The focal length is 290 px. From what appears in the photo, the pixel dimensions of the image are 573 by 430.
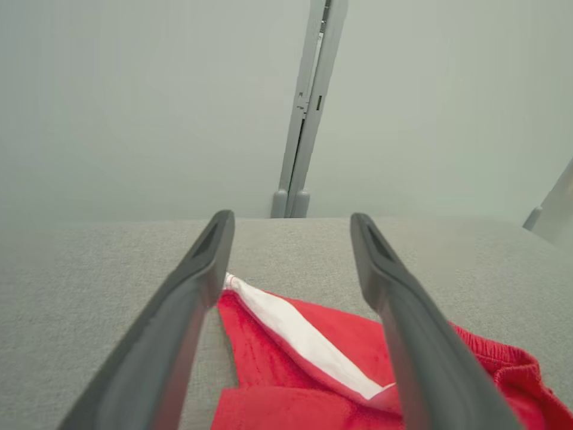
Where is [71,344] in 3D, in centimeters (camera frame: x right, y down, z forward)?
(-17.5, 10.6, 23.1)

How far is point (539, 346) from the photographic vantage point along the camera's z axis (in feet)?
1.06

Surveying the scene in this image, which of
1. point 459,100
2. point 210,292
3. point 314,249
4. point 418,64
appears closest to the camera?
point 210,292

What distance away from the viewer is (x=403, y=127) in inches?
31.11

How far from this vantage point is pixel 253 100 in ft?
2.14

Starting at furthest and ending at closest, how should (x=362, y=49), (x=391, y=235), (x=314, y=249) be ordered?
(x=362, y=49), (x=391, y=235), (x=314, y=249)

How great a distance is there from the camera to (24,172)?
1.959 feet

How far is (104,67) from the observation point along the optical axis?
0.54 metres

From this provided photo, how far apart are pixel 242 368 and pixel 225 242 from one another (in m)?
0.18

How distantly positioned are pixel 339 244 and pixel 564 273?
0.40 metres

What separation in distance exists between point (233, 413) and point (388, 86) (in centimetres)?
74.9

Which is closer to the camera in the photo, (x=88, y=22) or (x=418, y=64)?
(x=88, y=22)

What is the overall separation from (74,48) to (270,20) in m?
0.38

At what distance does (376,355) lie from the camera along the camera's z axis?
0.842 ft

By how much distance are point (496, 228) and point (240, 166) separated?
22.62 inches

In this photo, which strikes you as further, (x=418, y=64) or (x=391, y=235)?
(x=418, y=64)

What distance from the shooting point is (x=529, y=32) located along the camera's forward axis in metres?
0.73

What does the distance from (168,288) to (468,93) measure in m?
0.95

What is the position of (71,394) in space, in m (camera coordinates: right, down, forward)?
(-0.154, 0.129, 0.202)

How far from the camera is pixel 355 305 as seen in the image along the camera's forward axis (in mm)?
321

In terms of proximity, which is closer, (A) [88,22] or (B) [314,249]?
(B) [314,249]

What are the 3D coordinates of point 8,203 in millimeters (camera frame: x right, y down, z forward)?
(-628, -24, 623)

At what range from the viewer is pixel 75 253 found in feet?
1.03
